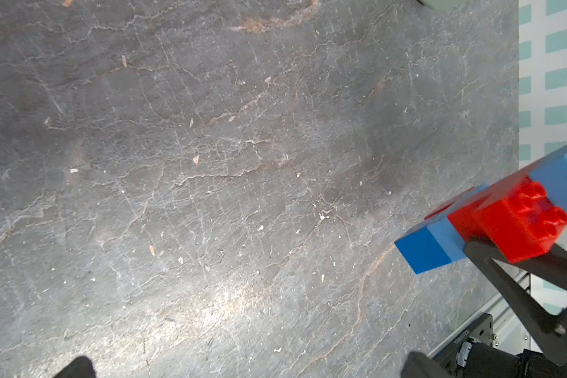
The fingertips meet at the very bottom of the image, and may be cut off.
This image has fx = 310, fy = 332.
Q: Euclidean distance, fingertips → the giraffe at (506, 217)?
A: 17.2 cm away.
